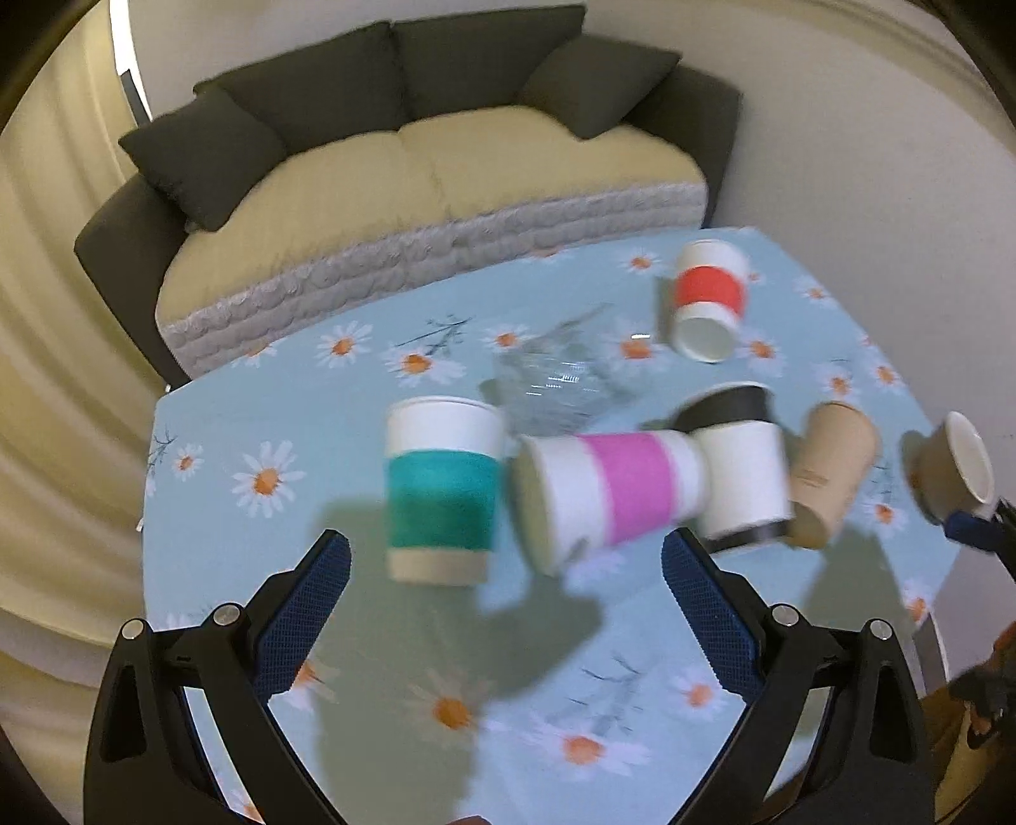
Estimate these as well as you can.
Prompt: From the gripper camera's point of view, where exactly is the beige mug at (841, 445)? Please answer with x, y, z in cm using the axes x right, y down, z forward.
Response: 21.5, 1.3, 18.8

Prompt: Where would the green-banded paper cup be in the camera's coordinate system (x right, y down, z forward)? Give x, y, z in cm.
Response: -3.1, 1.0, 18.9

